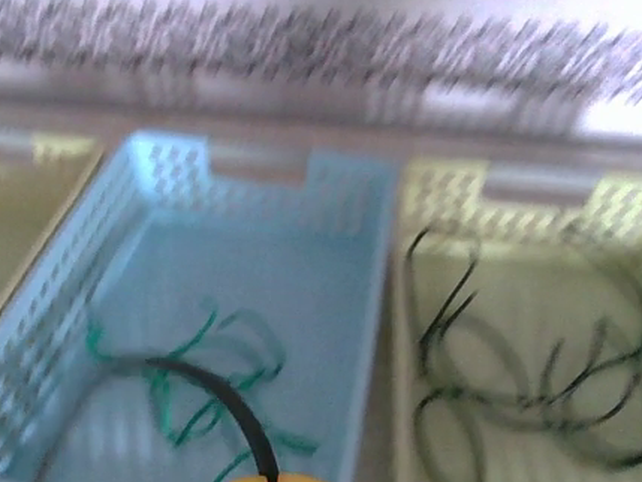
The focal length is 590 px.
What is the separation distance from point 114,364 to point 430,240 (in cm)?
26.6

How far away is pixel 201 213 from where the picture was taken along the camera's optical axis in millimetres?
492

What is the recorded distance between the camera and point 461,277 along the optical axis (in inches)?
18.70

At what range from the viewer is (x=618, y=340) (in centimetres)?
43.9

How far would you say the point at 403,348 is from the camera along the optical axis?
325 mm

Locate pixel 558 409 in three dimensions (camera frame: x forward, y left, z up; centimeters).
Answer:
(39.5, -15.6, -11.1)

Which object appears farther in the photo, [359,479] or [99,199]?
[99,199]

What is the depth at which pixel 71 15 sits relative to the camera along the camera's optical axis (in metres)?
0.583

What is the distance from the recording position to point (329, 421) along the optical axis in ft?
1.226

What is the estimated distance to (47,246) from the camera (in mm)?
365

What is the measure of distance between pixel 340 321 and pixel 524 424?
14.0cm

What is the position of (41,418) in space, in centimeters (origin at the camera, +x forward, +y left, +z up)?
(35.9, 18.1, -11.5)

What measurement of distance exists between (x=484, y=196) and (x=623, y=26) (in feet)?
0.779

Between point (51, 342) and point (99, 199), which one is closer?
point (51, 342)

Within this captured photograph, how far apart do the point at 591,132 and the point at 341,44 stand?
0.899ft

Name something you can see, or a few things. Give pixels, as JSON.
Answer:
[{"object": "dark strand", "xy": [237, 403]}]

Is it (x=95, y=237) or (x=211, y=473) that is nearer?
(x=211, y=473)

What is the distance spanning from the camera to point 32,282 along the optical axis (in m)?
0.340
